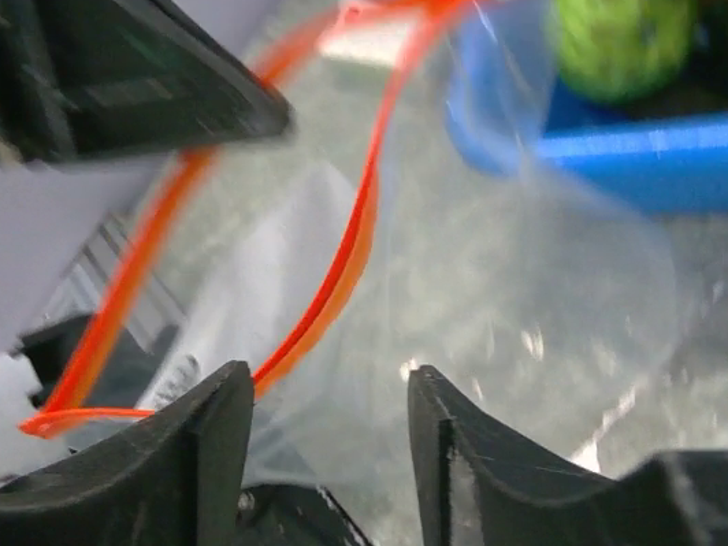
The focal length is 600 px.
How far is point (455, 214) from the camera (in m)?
0.43
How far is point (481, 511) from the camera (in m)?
0.07
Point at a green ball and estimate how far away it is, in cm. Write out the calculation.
Location: (624, 33)
Edge pixels: (557, 41), (691, 41)
Apparent size = 691 - 557 = 134 px
Real size ≈ 6.4 cm
Distance = focal length * real size / apparent size = 600 * 6.4 / 134 = 28.7 cm
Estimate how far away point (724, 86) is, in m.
0.31
